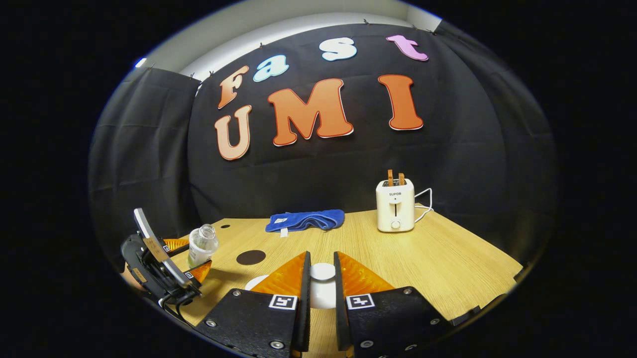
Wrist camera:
In this image, the depth of the spot at [312, 207] is roughly 731 mm.
Between the spot at [256, 266] and the spot at [250, 87], the one that lies farther from the camera is the spot at [250, 87].
The distance from the camera to the spot at [304, 143] is 672 mm.
From the viewpoint, the spot at [306, 179] is farther than the spot at [372, 264] by approximately 405 mm.
Judging by eye, the spot at [255, 245] is 483 mm from the camera.
